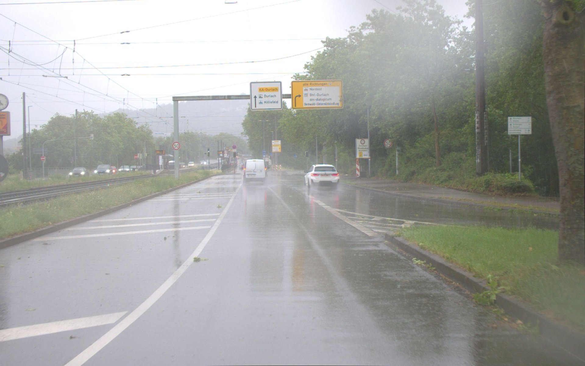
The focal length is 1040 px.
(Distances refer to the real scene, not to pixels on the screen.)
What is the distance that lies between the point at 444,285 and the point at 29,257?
694 cm

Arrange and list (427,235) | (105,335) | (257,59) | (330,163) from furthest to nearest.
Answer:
(257,59) > (330,163) > (427,235) > (105,335)

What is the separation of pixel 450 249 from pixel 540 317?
20.6ft

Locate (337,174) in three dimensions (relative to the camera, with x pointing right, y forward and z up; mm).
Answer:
(2648, 58939, 264)

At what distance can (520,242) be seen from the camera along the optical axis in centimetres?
1818

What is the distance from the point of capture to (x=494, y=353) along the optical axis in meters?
8.49

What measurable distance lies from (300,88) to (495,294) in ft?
206

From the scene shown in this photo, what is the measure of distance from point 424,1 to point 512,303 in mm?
53617

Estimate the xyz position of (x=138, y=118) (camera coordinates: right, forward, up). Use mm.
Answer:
(-10679, 73116, 4214)

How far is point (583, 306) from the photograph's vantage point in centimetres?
952

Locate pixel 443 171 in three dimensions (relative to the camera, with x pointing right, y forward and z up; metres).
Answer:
(8.73, 59.45, 0.45)

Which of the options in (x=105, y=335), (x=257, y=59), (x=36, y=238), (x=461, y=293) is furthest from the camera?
(x=257, y=59)

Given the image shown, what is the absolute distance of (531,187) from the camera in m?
44.2

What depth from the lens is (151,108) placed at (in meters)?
73.5

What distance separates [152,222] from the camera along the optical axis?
25934 mm

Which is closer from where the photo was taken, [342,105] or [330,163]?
[330,163]

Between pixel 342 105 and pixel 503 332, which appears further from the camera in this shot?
pixel 342 105

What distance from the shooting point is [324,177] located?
5883 cm

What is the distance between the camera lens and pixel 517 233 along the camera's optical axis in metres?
20.2

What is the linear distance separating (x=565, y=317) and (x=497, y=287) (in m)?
1.91

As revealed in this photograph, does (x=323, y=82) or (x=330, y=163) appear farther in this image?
(x=323, y=82)

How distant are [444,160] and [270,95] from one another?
15658mm

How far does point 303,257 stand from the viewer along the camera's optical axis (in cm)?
7418
